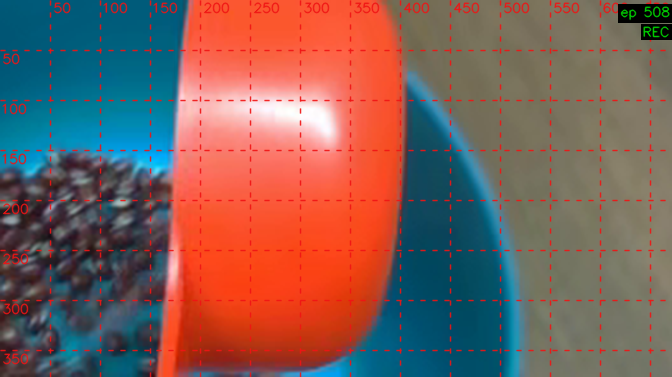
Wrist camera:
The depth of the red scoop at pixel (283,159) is 10.6 centimeters.
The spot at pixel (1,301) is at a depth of 20.6 centimeters.
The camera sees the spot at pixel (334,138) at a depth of 10.7 centimeters.
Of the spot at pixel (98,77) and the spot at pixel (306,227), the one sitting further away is the spot at pixel (98,77).
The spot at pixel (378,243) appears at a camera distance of 11.2 centimeters.
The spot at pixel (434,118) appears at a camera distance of 21.6 centimeters.
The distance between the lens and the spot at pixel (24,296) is 21.1 centimeters.
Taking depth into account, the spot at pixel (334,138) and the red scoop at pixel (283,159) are 0.7 centimeters apart.
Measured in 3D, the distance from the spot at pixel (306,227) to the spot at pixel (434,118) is 11.5 centimeters.
